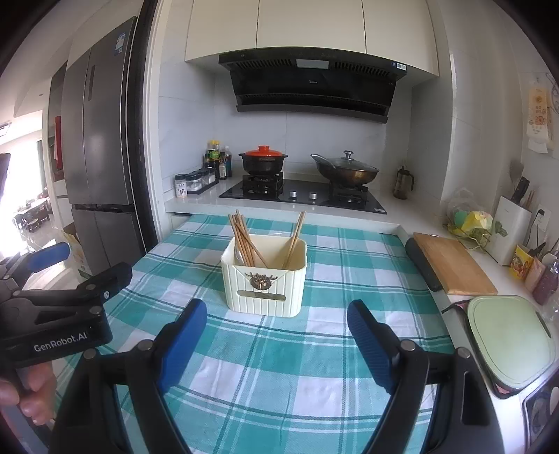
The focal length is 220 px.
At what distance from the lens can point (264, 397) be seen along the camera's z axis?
10.83 inches

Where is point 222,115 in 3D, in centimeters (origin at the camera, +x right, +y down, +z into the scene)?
(-35.4, -82.5, 120.2)

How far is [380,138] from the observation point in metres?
1.098

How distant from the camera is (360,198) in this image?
0.966 metres

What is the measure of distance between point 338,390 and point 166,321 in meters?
0.367

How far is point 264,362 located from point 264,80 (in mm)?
1224

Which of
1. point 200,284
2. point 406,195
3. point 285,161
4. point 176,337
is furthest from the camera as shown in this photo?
point 285,161

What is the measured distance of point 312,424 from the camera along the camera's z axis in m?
0.231

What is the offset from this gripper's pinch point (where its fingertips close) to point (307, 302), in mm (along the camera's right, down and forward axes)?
(72, 103, 348)

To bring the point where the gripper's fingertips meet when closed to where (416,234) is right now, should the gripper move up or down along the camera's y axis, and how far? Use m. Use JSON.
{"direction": "up", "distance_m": 0.063}

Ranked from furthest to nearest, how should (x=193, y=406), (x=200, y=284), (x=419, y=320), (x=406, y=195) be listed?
1. (x=406, y=195)
2. (x=200, y=284)
3. (x=419, y=320)
4. (x=193, y=406)

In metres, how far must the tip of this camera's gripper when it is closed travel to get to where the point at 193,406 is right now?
0.283

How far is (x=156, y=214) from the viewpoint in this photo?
869mm

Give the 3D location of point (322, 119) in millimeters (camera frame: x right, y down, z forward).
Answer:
(279, -737, 1126)

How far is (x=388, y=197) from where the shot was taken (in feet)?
3.593

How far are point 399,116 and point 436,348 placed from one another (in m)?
1.287

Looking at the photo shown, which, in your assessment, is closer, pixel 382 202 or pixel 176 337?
pixel 176 337

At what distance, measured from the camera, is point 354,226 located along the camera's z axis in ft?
2.610

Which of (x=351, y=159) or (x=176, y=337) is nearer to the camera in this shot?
(x=176, y=337)

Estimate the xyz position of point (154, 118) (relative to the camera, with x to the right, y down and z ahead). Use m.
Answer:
(-0.515, -0.523, 0.691)

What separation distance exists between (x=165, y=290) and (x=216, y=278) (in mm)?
138

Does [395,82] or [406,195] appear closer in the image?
[395,82]

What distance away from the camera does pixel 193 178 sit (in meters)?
0.966

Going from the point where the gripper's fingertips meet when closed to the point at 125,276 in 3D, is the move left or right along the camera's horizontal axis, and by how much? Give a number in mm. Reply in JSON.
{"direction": "left", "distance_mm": 111}

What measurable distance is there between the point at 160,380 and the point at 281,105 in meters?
1.290

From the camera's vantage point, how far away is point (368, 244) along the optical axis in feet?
2.346

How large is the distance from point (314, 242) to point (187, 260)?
0.413 m
